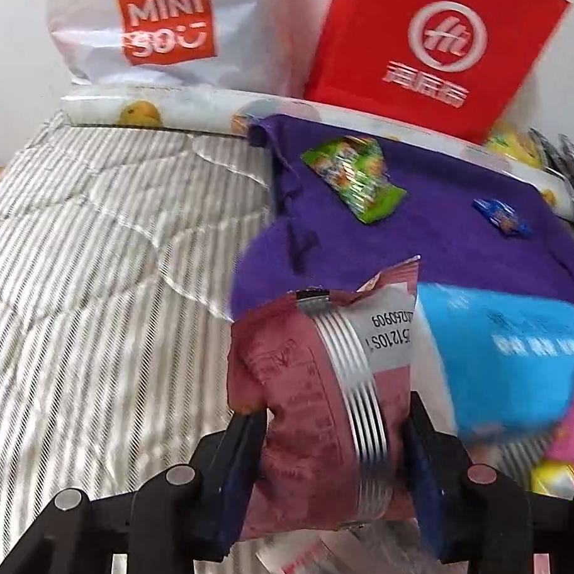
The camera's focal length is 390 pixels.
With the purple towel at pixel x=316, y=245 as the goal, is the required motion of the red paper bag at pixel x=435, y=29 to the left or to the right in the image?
left
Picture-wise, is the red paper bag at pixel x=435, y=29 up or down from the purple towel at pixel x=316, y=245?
up
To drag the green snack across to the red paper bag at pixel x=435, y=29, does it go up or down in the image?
up
